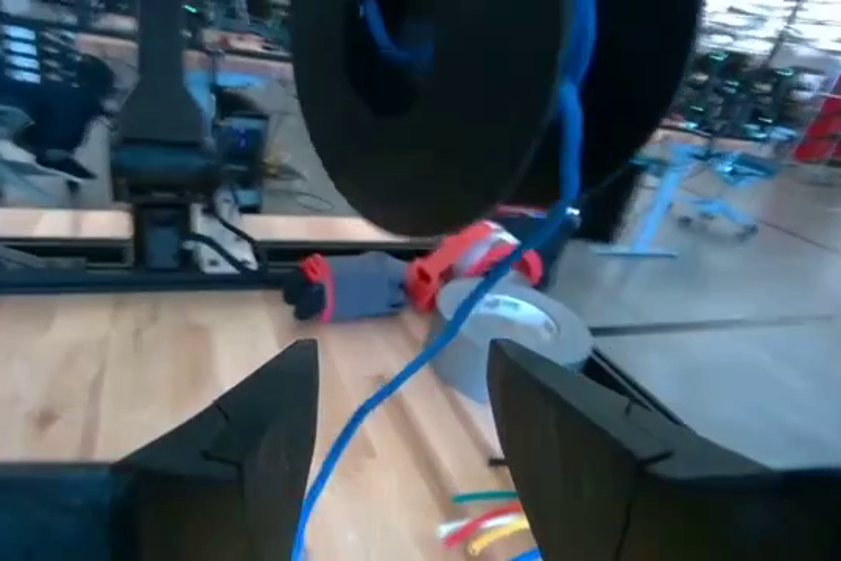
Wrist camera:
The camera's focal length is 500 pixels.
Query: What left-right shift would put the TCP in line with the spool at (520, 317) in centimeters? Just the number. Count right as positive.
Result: 13.5
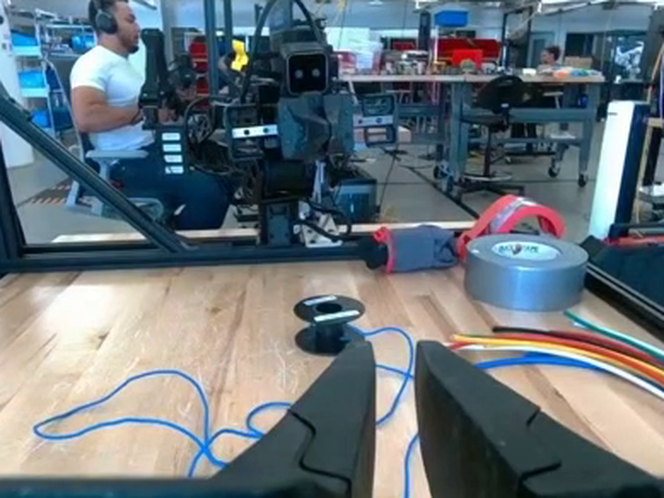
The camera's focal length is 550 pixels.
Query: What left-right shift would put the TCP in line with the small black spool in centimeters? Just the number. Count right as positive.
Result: -2.2
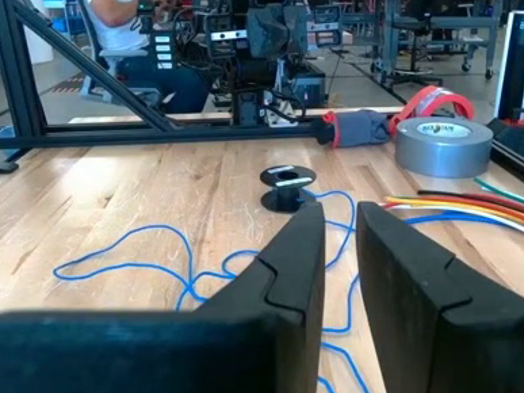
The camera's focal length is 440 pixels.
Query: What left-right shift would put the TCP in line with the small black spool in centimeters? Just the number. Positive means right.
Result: -3.2
